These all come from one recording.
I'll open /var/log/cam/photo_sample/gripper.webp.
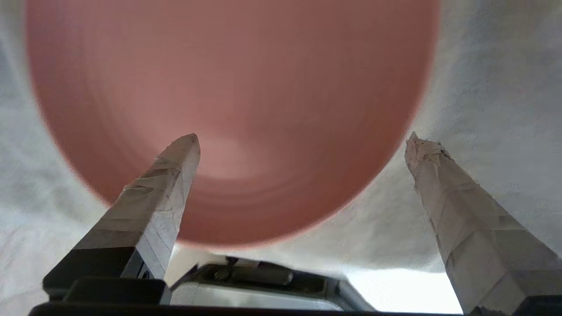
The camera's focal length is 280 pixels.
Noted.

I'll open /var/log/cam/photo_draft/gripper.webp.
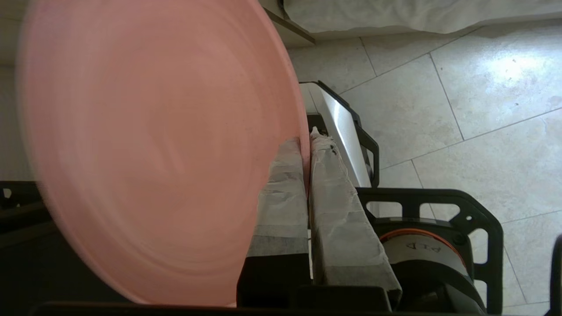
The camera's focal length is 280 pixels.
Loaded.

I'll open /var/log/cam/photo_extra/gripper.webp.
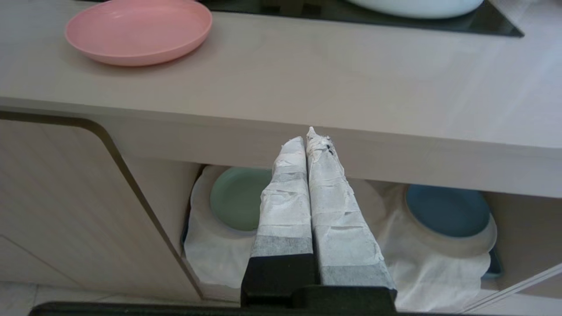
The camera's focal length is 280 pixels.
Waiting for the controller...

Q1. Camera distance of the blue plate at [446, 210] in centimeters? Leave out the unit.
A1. 73.7

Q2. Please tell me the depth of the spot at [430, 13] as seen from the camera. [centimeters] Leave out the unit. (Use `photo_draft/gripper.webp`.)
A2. 58.3

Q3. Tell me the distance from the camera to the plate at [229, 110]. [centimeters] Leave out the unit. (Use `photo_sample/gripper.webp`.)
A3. 15.3

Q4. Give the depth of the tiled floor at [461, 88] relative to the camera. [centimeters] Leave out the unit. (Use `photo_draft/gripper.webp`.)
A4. 93.8

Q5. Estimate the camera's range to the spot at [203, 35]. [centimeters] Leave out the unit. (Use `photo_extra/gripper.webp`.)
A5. 38.7

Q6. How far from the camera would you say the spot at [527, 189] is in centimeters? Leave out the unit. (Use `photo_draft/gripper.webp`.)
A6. 93.8

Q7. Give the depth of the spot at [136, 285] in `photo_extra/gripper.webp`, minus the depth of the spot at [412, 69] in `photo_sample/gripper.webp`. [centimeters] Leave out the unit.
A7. 72.0

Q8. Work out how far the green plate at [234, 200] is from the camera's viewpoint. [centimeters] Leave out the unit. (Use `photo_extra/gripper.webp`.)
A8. 72.9

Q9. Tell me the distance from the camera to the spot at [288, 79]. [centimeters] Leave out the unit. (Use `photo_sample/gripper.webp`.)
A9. 14.2

